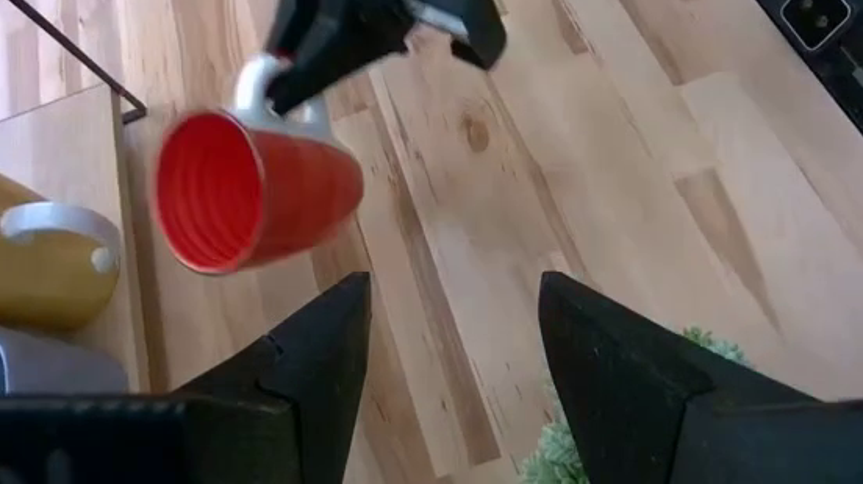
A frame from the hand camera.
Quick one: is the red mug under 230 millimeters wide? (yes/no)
yes
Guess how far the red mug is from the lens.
about 277 millimeters
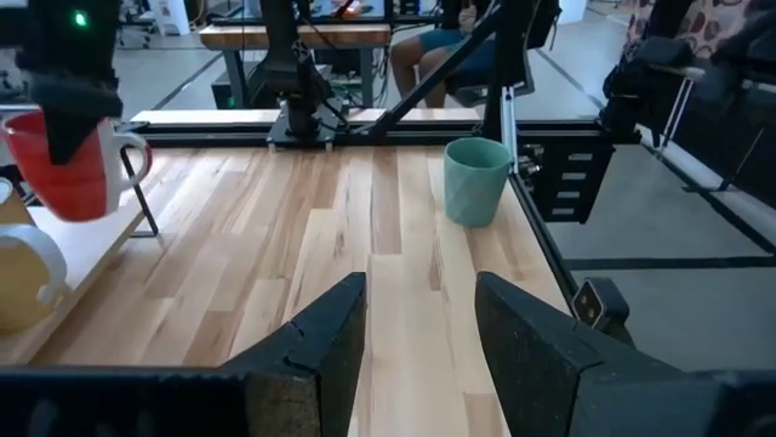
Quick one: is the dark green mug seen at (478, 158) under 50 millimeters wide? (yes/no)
no
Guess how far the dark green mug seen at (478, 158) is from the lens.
about 559 millimeters
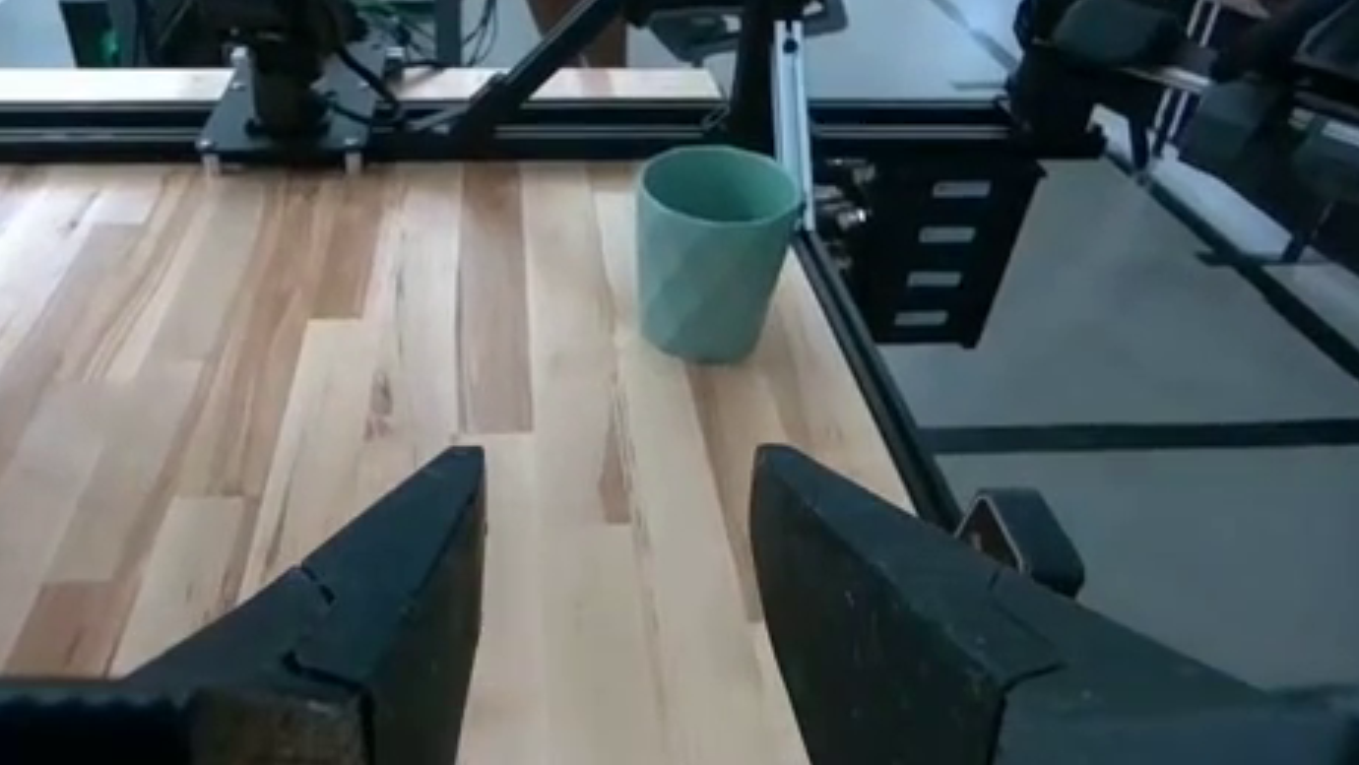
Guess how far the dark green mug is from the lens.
about 560 millimeters
